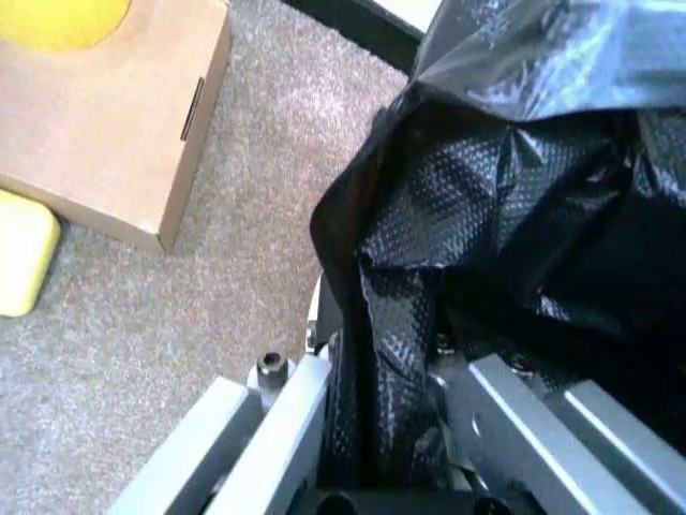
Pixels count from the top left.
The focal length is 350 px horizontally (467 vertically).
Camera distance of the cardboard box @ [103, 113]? 28.0 centimetres
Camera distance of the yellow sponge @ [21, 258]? 28.0 centimetres
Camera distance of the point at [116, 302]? 31.0 centimetres
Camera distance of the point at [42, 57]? 26.9 centimetres
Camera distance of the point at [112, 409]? 29.5 centimetres
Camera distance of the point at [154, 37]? 30.4 centimetres
